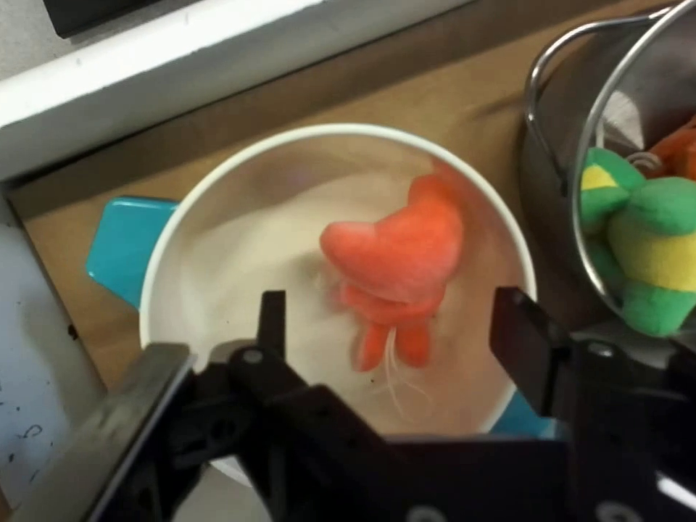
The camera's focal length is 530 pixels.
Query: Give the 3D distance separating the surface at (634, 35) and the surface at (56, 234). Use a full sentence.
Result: The surface at (634, 35) and the surface at (56, 234) are 218 millimeters apart.
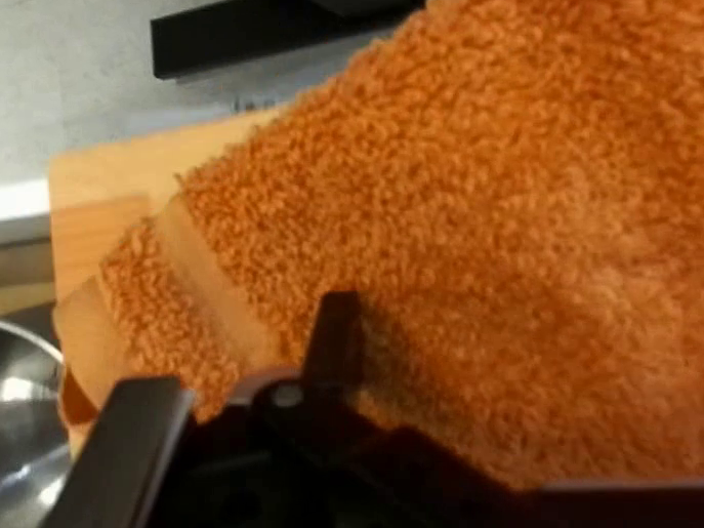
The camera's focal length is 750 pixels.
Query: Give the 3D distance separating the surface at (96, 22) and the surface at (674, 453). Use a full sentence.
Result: The surface at (96, 22) and the surface at (674, 453) are 995 millimeters apart.
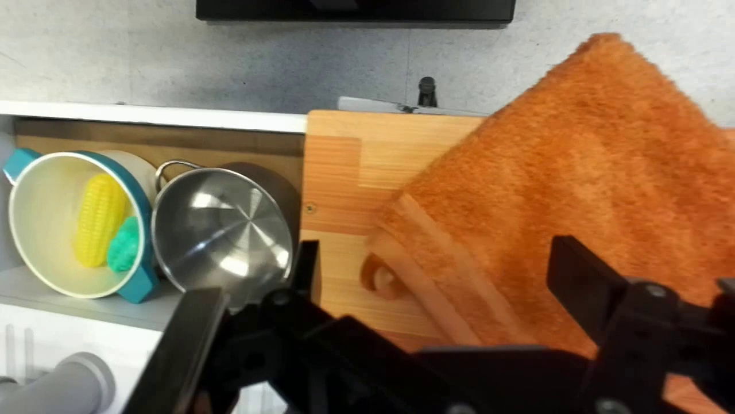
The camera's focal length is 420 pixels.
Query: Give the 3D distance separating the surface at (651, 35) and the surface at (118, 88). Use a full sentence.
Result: The surface at (651, 35) and the surface at (118, 88) are 1053 millimeters apart.
